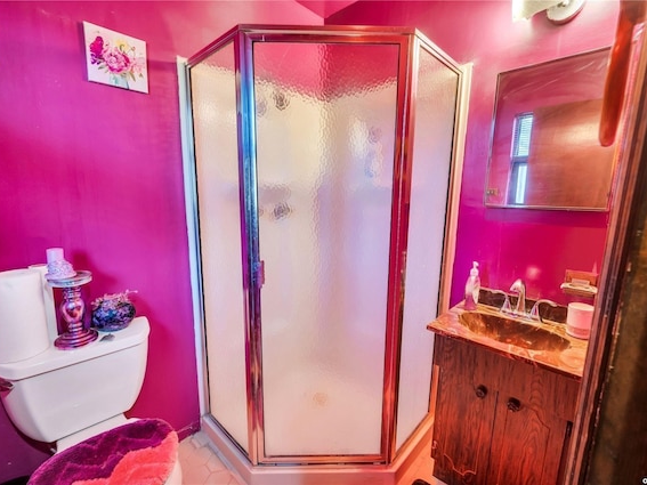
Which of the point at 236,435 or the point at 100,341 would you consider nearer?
the point at 100,341

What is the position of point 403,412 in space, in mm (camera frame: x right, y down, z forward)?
(386, 824, 1489)

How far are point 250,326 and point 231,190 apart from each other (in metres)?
0.62

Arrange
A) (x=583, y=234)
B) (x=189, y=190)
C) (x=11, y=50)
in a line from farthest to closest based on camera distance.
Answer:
(x=189, y=190) → (x=583, y=234) → (x=11, y=50)

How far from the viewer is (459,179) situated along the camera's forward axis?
5.22 ft

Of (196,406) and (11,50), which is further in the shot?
(196,406)

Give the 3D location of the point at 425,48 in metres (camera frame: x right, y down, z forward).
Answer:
(0.40, -0.76, 1.20)

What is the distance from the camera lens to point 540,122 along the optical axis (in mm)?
1340

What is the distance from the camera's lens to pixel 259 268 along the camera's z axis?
1.33 m

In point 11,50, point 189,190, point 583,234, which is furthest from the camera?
point 189,190

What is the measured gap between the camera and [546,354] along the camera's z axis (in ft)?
3.63

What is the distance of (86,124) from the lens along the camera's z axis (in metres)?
1.18

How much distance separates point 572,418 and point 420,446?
2.70ft

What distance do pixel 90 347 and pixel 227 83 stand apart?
1152 millimetres

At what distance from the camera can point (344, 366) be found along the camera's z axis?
4.99 ft

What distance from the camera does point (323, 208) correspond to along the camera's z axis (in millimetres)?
1447

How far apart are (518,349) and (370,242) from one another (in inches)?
27.5

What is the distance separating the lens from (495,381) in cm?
121

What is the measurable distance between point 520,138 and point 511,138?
36 millimetres

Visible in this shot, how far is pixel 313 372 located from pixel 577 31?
6.10 feet

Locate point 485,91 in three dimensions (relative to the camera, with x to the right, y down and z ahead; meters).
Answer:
(0.77, -0.72, 1.47)

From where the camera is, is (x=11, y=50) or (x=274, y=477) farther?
(x=274, y=477)

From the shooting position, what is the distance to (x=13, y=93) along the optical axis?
102cm
